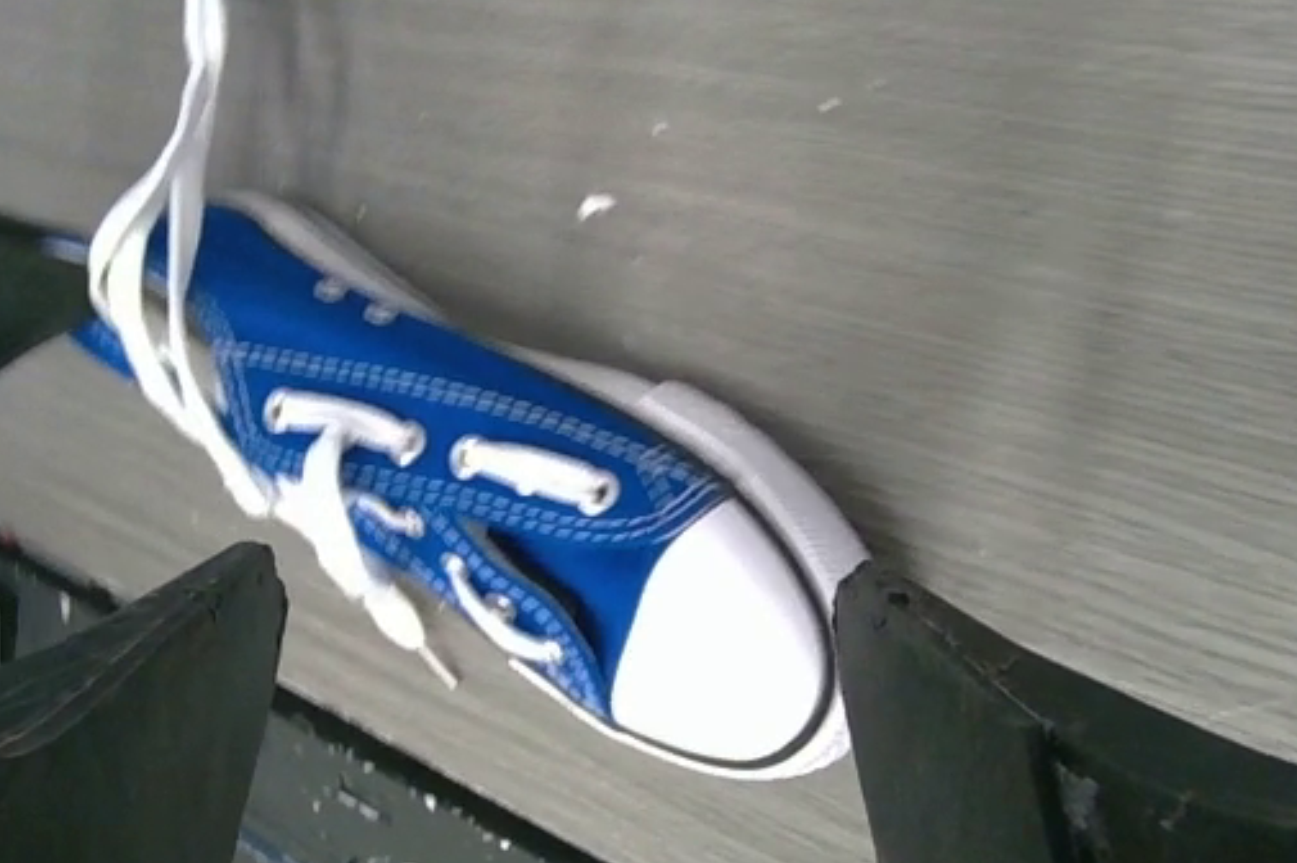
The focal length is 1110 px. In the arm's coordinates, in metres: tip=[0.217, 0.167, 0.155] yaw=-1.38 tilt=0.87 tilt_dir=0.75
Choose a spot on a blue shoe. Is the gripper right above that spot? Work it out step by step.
Blue shoe: pixel (527, 484)
Where the gripper would land: (883, 420)
Error right in the image ≈ -0.068 m
Error up in the image ≈ -0.014 m
Image right, in the arm's axes = (cos(yaw), sin(yaw)) = (cos(-1.38), sin(-1.38)) = (0.190, -0.982)
Image up, in the arm's axes = (-sin(yaw), cos(yaw)) = (0.982, 0.190)
Move = error right · image right + error up · image up = -0.068 · (0.190, -0.982) + (-0.014) · (0.982, 0.190) = (-0.027, 0.064) m
Goal = tip + move = (0.217, 0.167) + (-0.027, 0.064) = (0.190, 0.231) m
Length of the move = √((-0.027)² + 0.064²) = 0.069 m
Lined up (within 0.02 m)? 0.069 ≥ 0.02, so no
